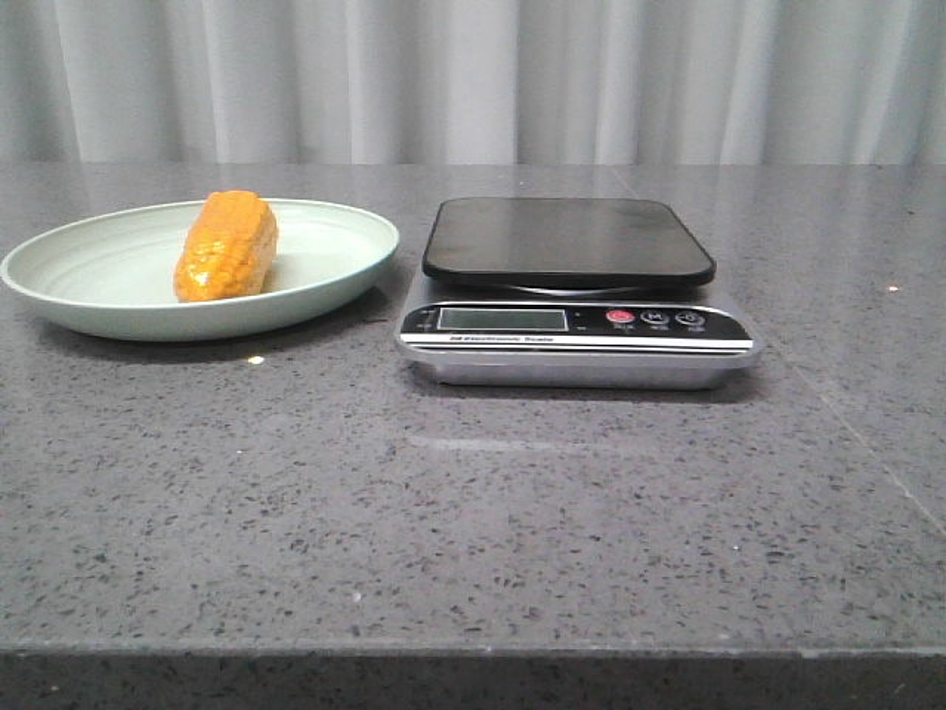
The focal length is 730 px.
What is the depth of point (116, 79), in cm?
74.7
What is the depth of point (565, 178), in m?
0.83
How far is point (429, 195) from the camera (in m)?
0.86
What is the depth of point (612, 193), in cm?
76.9
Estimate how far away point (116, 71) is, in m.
0.74
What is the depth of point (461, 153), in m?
0.77
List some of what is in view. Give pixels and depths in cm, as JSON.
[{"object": "pale green plate", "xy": [113, 272], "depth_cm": 42.5}, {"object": "white pleated curtain", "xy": [83, 82], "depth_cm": 73.6}, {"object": "silver black kitchen scale", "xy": [568, 293], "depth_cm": 33.1}]
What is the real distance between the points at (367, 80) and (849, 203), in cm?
52.4
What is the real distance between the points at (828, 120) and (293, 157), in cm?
59.4
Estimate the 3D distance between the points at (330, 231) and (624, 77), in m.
0.41
